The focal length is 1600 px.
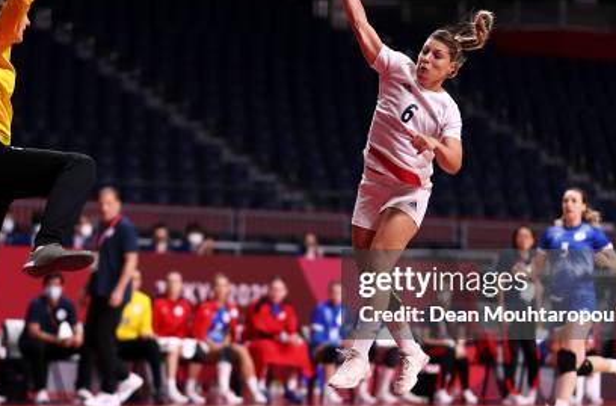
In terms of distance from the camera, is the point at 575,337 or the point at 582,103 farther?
the point at 582,103

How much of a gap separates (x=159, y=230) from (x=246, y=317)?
2328 mm

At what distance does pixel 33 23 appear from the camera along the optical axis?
101 feet

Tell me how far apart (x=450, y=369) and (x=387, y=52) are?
11563 mm

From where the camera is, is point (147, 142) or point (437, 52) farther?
point (147, 142)

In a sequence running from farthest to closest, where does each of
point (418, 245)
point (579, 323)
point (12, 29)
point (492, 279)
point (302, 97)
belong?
point (302, 97) > point (418, 245) > point (492, 279) > point (579, 323) > point (12, 29)

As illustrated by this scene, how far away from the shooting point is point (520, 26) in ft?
113

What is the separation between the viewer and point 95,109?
28.1 metres

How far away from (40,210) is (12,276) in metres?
2.62

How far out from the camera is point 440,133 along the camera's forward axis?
839 centimetres

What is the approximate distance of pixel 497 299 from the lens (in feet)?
60.7

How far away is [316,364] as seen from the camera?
19542 mm

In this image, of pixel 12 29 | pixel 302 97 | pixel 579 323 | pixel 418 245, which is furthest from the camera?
pixel 302 97

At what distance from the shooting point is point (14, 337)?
1799 centimetres

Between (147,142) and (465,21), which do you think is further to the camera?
(147,142)

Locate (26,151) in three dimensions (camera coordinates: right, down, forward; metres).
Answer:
(-1.34, -0.24, 7.60)

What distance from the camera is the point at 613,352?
20.5 metres

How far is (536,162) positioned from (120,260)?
16.7 meters

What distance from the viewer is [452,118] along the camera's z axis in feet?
27.5

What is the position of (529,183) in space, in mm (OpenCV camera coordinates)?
(4132, -367, 30079)

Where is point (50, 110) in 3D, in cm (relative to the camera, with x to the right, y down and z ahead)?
(-441, -158, 2732)

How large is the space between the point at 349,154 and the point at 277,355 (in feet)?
34.8

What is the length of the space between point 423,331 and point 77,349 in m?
4.31
